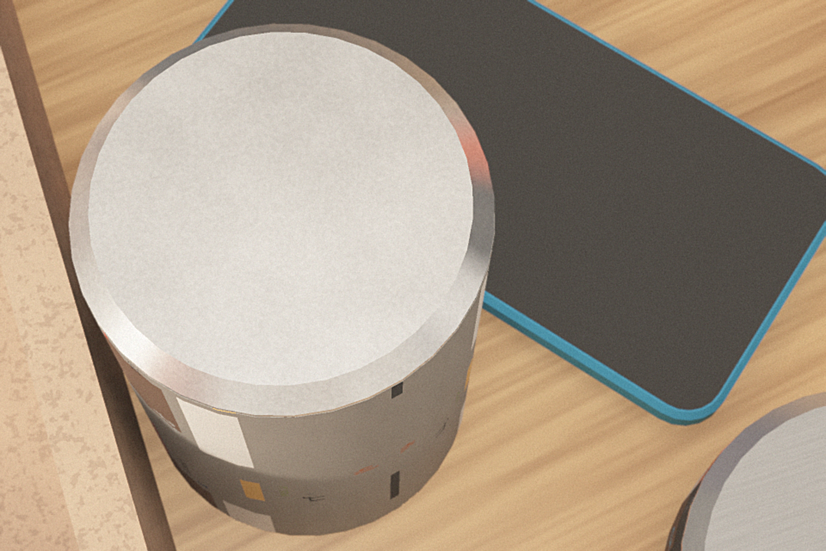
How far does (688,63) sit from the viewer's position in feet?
1.316

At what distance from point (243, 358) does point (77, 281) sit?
0.243 feet

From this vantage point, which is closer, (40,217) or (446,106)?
(446,106)

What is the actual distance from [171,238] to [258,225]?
0.049ft

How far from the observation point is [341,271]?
0.261 metres

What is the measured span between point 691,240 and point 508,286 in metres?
0.046

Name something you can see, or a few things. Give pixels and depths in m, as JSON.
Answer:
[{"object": "can", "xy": [290, 269], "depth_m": 0.261}]

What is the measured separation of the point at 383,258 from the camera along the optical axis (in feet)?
0.861

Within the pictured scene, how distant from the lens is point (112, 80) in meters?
0.397

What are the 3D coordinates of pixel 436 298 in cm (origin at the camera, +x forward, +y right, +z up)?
(26.0, 0.4, -0.4)

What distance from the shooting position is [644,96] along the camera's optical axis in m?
0.388

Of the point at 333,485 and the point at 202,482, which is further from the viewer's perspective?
the point at 202,482

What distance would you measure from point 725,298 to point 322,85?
137mm

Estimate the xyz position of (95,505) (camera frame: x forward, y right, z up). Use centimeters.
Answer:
(28.2, -5.8, -4.2)

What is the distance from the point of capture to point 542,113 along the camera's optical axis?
386 millimetres

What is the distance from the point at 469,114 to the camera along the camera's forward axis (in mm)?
386

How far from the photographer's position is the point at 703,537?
32.2 centimetres
